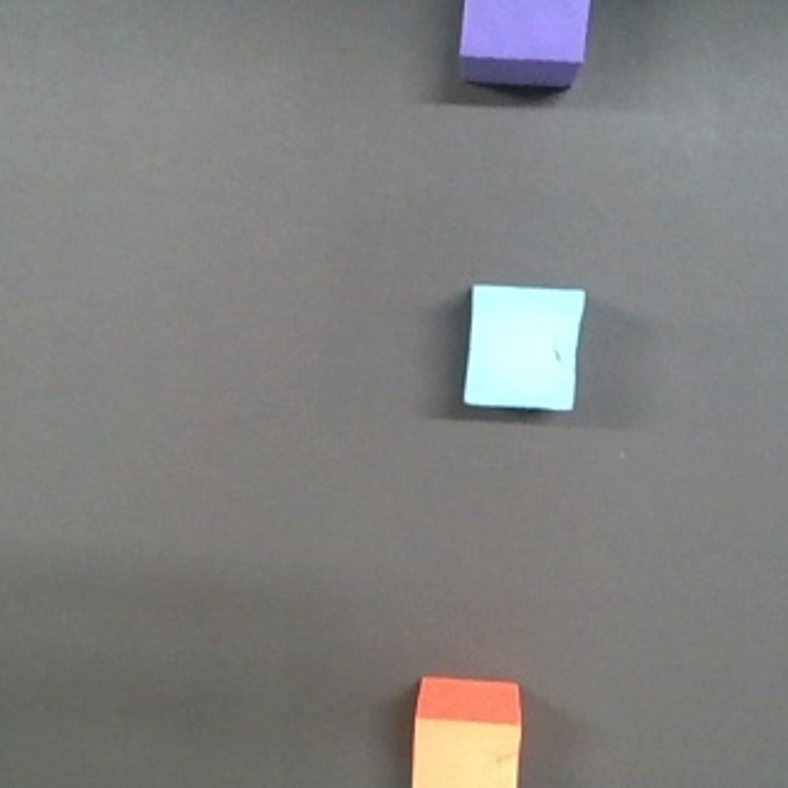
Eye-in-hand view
Starting a slow downward pan at the top of the picture, which would a viewer see before the other: the light blue block at 522,327 or the orange block at 468,717? Return JSON.
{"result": "the light blue block"}
Swinging the camera left or right would put the light blue block at 522,327 farther from the centre of view. Which is it? Return JSON.
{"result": "left"}
